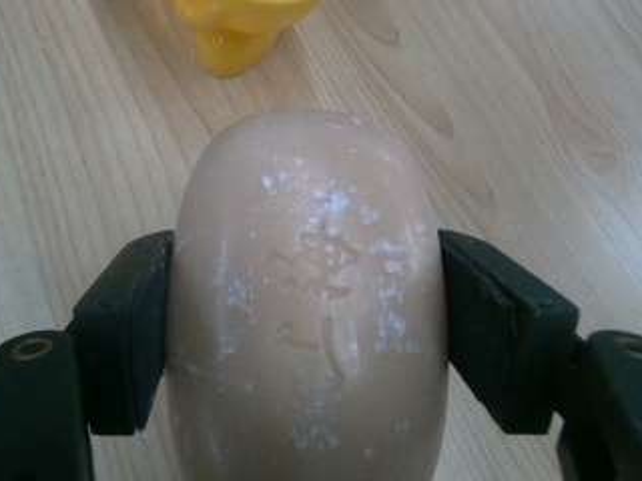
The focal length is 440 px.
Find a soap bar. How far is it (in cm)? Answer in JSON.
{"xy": [305, 335], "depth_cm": 6.9}
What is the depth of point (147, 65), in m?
0.188
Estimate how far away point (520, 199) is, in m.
0.185
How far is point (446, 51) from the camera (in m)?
0.202
